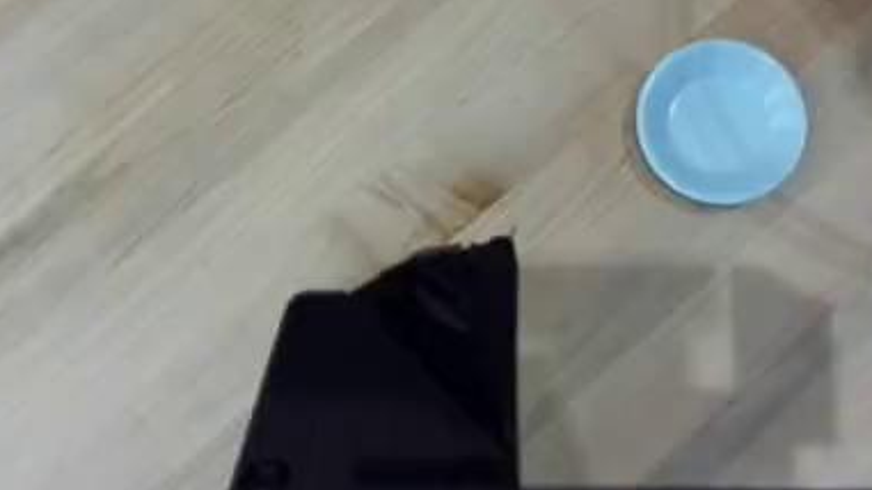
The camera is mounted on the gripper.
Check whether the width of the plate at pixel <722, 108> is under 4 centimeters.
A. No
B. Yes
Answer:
A. No
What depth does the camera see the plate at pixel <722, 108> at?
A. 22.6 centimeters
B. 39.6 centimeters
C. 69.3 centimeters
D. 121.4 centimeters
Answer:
B. 39.6 centimeters
